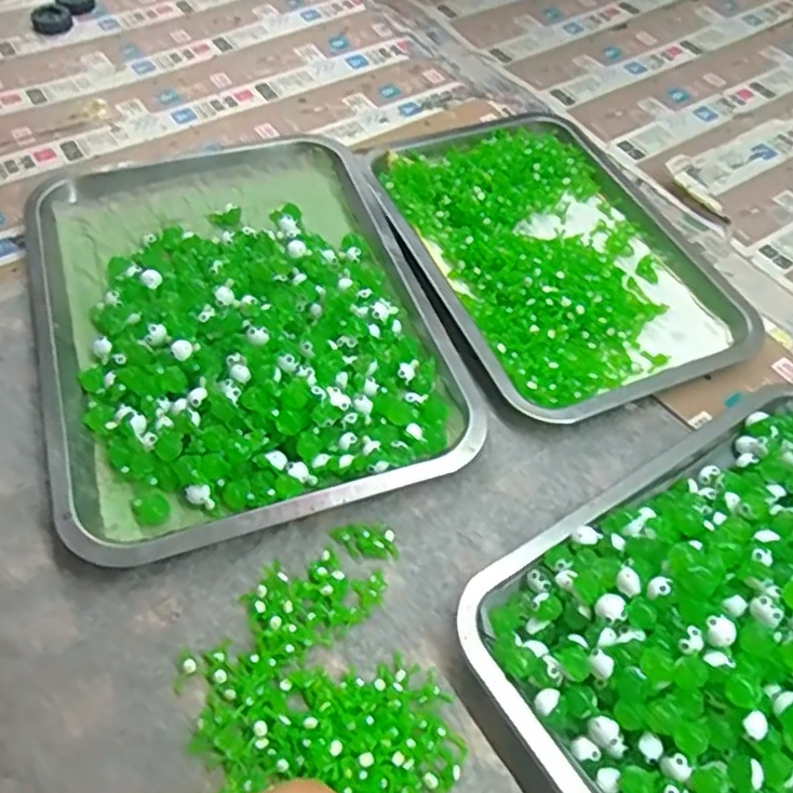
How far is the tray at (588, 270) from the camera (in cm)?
55.9
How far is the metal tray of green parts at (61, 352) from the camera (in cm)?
50.2
